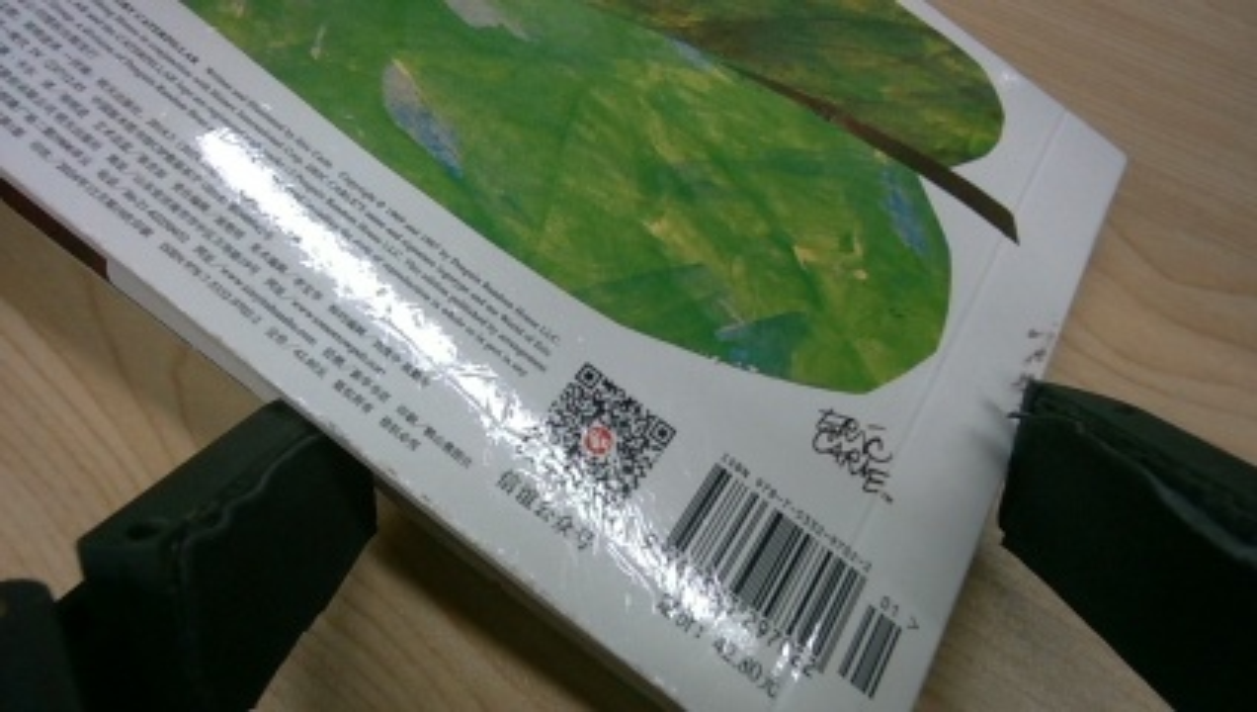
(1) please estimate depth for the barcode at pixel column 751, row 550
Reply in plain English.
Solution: I'd say 0.073 m.
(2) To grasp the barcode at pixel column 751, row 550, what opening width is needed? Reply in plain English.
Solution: Around 0.011 m, I'd say.
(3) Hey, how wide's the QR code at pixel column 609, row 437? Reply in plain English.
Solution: Something like 0.013 m.
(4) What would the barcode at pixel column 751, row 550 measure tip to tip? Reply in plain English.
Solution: About 0.021 m, I think.
